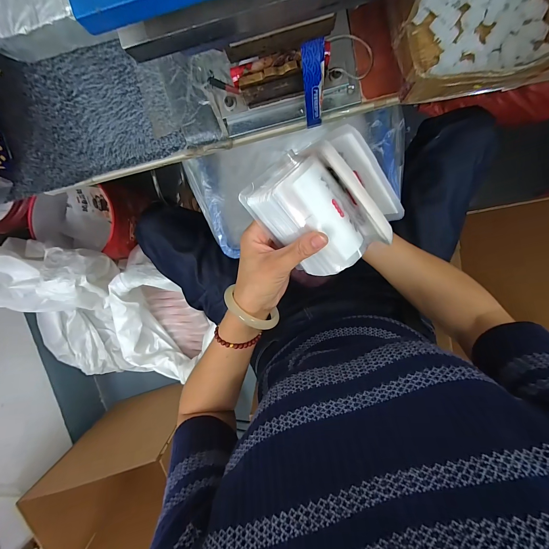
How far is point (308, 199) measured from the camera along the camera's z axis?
0.26 metres

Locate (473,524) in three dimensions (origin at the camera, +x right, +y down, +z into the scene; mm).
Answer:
(106, 134, 147)

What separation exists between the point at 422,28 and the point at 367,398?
419 millimetres

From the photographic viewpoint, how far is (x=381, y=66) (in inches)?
14.05

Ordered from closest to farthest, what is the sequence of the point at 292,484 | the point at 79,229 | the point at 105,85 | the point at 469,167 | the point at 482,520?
the point at 482,520
the point at 292,484
the point at 105,85
the point at 469,167
the point at 79,229

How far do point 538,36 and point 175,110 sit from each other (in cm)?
45.5

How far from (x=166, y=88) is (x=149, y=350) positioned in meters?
0.76

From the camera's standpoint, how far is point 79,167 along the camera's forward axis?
0.40 metres

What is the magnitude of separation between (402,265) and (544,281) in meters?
0.58

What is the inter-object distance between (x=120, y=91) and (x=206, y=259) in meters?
0.31

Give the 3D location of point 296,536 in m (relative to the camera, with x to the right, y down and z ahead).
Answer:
(0.013, 0.162, 0.170)

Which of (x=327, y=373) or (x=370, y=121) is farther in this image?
(x=370, y=121)

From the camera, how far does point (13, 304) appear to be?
2.388ft

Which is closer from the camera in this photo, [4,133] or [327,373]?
[327,373]

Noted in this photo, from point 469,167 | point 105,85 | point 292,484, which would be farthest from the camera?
point 469,167

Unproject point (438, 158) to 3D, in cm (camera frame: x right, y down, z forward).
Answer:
(30.0, -21.1, 50.2)

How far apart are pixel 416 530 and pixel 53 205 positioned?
1.06m

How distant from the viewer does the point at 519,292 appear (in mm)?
785

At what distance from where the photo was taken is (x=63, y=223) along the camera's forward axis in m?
0.87

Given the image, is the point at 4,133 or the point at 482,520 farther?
the point at 4,133

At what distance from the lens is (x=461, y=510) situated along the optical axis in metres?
0.15

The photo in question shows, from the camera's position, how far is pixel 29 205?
77.4 centimetres

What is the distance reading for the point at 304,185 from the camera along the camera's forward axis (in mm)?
255
